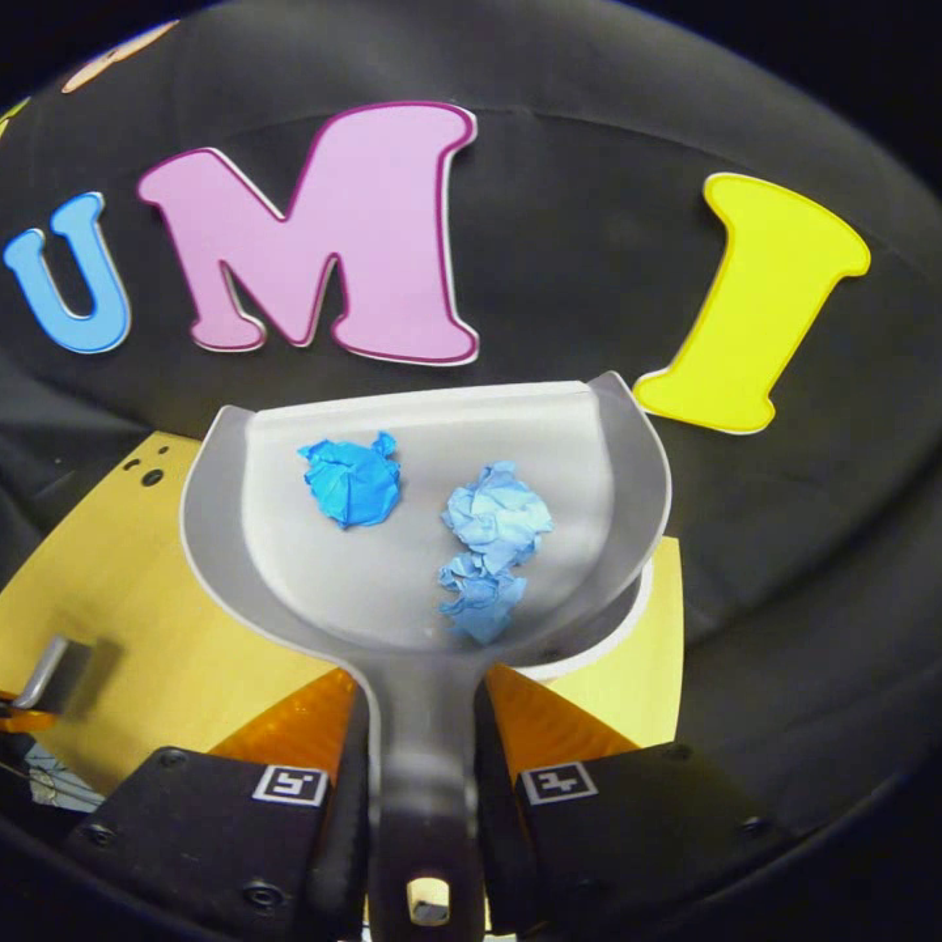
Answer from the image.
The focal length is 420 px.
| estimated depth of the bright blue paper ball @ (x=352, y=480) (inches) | 7.2 |
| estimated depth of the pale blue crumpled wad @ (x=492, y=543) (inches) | 6.5 |
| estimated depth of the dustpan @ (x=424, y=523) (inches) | 6.9 |
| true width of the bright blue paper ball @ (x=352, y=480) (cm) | 4.2 |
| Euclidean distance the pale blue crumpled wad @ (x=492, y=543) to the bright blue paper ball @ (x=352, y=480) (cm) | 6.8 |
